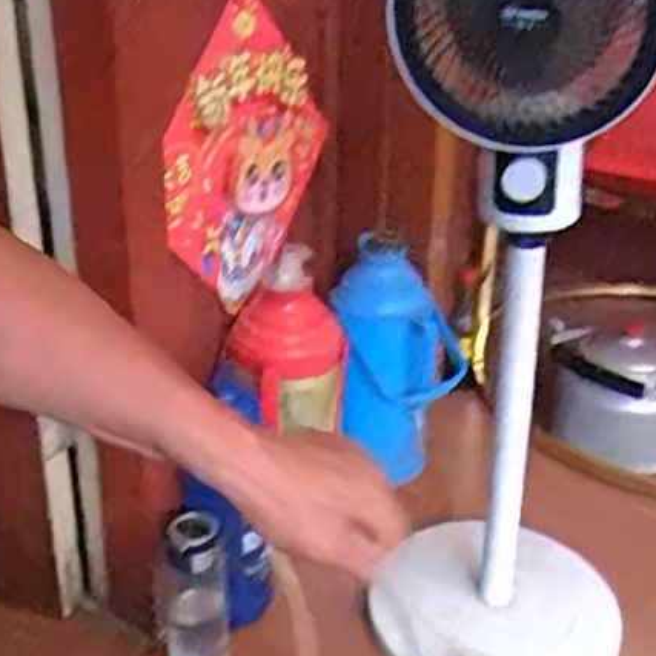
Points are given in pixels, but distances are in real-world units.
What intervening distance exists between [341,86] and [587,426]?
636 mm

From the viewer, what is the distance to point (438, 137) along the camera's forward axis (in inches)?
48.05

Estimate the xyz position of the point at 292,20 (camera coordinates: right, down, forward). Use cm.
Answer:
(-5.2, -45.4, 128.1)

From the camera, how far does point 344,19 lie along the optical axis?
1221mm

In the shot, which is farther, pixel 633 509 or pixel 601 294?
pixel 601 294

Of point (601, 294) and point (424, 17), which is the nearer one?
point (424, 17)

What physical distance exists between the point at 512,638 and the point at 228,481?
623 millimetres

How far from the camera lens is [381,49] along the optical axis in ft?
3.98

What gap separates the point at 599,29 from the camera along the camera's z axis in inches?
28.22

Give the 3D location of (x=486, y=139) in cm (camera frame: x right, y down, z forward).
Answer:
(13.3, -15.9, 72.6)

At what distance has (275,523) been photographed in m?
0.53

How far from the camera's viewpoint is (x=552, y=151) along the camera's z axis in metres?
0.75

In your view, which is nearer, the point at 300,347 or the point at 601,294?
the point at 300,347

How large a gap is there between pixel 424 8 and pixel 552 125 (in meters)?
0.15

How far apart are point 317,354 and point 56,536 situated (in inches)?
14.29

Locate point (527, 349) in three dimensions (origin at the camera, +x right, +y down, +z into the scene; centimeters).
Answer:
(21.5, 2.3, 93.9)

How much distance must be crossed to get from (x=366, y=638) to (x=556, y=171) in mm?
594

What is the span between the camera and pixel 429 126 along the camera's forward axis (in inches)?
48.02

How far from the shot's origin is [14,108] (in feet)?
2.73

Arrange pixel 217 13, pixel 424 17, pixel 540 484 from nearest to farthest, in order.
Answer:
pixel 424 17 < pixel 217 13 < pixel 540 484

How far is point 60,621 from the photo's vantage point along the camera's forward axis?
1.08m

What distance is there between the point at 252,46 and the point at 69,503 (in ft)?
1.85

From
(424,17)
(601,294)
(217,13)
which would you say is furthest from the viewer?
(601,294)
